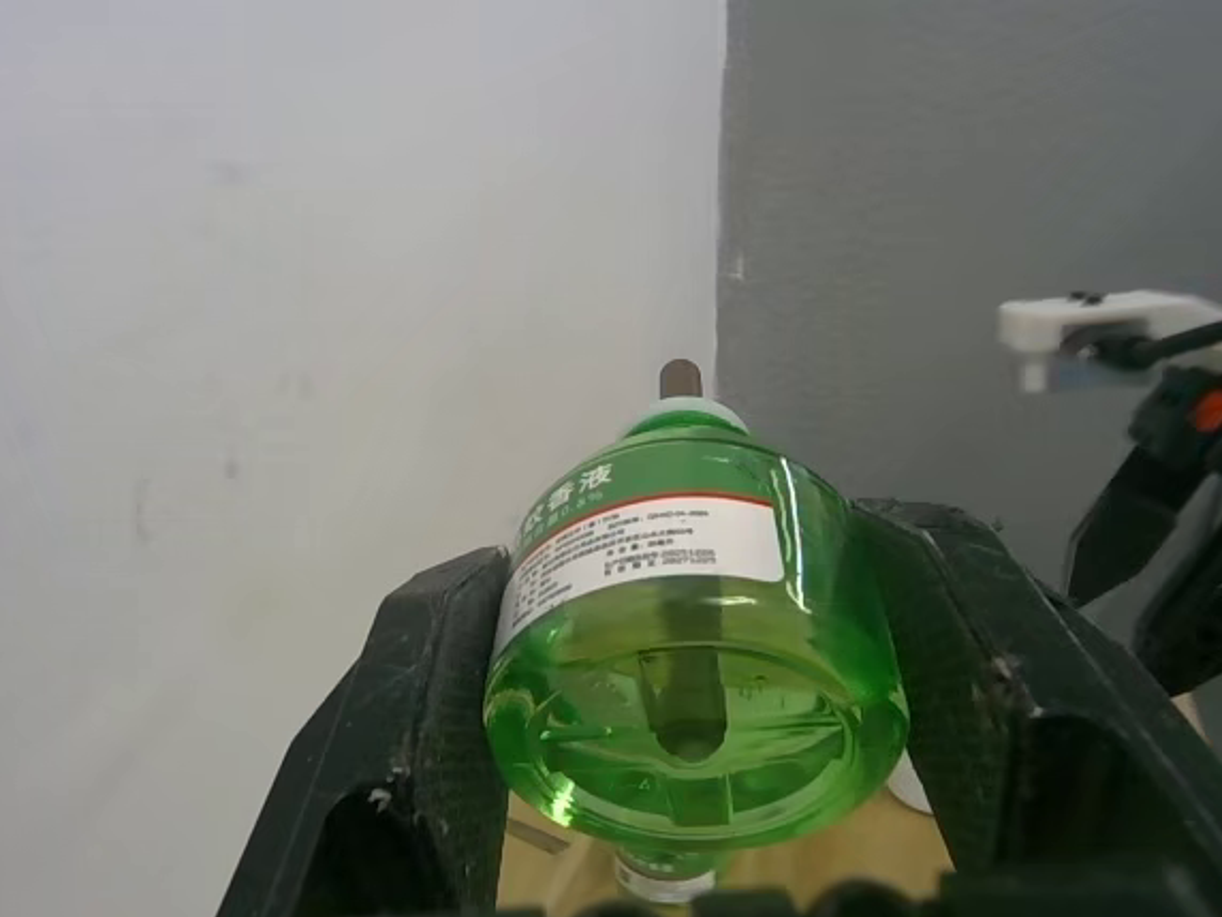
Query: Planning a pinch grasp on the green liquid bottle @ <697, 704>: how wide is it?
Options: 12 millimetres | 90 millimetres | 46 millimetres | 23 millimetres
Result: 46 millimetres
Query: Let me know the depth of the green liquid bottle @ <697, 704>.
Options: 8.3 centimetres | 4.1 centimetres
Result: 8.3 centimetres
